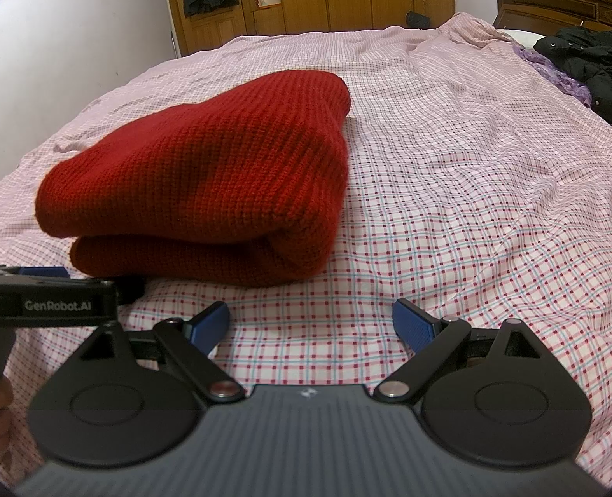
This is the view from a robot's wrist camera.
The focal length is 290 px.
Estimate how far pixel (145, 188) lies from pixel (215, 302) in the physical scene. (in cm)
6.2 centimetres or so.
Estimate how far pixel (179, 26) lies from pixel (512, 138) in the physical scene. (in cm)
390.6 centimetres or so.
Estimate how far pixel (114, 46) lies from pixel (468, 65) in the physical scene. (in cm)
291.2 centimetres or so.
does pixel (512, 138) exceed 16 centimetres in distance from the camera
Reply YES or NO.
YES
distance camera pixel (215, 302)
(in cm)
About 13.4 centimetres.
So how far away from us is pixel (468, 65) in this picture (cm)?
It's roughly 48.5 centimetres from the lens.
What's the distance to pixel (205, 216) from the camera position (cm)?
About 10.7 centimetres.
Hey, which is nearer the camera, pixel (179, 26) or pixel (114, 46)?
Looks like pixel (114, 46).
